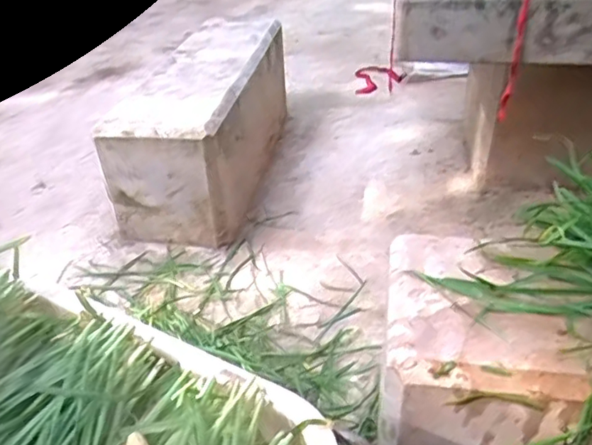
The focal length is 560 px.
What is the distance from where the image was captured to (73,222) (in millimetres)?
1368

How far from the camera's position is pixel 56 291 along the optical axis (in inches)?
46.67

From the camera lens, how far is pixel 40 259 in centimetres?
127.4

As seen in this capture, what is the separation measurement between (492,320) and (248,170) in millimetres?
829

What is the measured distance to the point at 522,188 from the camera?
4.445ft

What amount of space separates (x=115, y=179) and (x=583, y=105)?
961mm

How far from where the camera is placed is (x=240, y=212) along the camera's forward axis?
1.33 meters

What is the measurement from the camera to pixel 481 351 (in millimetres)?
610

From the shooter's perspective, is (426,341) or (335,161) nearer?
(426,341)

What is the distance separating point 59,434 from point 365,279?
0.78 meters

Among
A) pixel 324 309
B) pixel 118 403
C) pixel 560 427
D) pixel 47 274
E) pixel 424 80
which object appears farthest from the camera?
pixel 424 80

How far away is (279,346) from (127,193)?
466mm

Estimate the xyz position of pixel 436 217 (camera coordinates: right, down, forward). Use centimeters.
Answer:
(33.1, -1.2, 131.8)

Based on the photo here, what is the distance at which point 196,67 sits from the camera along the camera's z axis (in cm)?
135.0

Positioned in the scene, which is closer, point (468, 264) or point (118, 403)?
point (118, 403)

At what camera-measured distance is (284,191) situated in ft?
4.81

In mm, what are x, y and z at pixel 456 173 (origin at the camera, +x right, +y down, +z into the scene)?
(417, -126, 1455)

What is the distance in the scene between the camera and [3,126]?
6.076 feet

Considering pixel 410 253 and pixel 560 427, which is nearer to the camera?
pixel 560 427

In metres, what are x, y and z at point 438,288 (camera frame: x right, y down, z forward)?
(0.173, 0.081, 0.683)

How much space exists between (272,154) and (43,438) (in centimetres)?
122.8

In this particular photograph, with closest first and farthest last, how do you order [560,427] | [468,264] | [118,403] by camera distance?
[118,403] → [560,427] → [468,264]

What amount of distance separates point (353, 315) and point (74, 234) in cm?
69.4
